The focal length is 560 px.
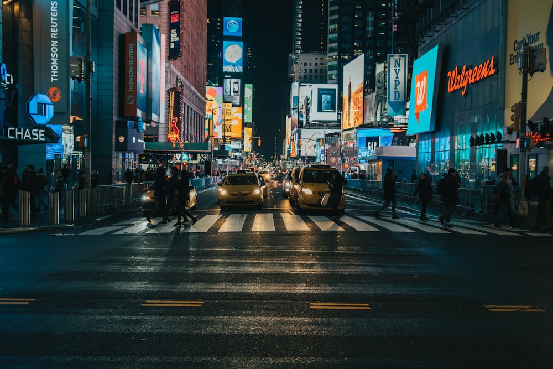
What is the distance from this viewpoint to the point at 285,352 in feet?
18.0

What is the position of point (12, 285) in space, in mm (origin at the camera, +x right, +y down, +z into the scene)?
(-4025, 1537, 8594)

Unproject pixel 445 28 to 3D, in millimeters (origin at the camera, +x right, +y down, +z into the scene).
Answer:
(14950, -13755, 49625)

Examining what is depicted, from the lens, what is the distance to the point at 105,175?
166 ft

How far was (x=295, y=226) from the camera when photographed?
709 inches

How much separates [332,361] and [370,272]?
488 cm

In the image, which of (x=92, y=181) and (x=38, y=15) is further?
(x=38, y=15)

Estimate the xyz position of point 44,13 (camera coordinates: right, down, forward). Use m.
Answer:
(-15.28, -11.26, 37.06)

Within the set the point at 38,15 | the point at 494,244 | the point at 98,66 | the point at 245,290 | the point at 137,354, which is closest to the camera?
the point at 137,354

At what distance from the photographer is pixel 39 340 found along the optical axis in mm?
5836

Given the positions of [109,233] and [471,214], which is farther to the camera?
[471,214]

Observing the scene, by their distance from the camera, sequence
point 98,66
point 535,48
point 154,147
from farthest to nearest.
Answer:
point 154,147
point 98,66
point 535,48

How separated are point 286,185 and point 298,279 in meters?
27.1

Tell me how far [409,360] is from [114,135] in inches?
1959

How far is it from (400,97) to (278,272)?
2492 inches

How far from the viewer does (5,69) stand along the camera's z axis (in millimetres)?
29484

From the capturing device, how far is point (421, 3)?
2058 inches

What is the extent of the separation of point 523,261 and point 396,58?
57593 millimetres

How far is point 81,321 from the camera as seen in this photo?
659 centimetres

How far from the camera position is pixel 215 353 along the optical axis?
543cm

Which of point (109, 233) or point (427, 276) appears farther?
point (109, 233)

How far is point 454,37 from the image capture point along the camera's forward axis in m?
46.8

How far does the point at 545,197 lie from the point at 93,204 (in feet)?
52.1
